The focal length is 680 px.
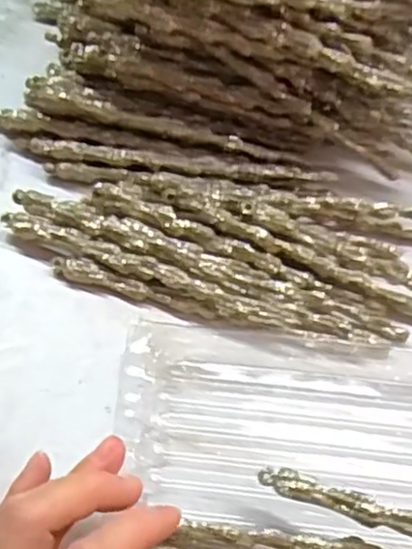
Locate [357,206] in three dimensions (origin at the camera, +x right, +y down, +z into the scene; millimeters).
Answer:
(74, -32, 367)

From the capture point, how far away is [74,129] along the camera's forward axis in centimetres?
37.9

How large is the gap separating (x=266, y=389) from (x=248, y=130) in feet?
0.484

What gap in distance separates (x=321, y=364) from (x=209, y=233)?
0.278ft

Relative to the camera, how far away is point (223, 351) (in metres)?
0.333

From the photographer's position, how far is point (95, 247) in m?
0.344

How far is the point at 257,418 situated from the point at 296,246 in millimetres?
89

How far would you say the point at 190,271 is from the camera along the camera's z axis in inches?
13.35

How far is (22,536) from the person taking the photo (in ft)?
0.739

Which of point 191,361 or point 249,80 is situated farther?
point 249,80

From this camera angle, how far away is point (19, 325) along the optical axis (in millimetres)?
330

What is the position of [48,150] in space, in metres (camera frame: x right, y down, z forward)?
(-0.085, -0.066, 0.372)

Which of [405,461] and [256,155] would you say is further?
[256,155]

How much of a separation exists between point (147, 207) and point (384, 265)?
4.72 inches

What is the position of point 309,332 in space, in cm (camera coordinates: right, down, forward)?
(4.9, 2.9, 33.7)

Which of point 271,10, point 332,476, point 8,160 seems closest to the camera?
point 332,476

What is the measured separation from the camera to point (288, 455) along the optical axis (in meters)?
0.313

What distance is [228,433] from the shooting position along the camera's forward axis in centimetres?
31.4

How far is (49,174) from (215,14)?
0.114 meters

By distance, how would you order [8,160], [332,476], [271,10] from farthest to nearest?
[8,160], [271,10], [332,476]

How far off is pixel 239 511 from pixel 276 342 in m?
0.086

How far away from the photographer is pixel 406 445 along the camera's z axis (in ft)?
1.057
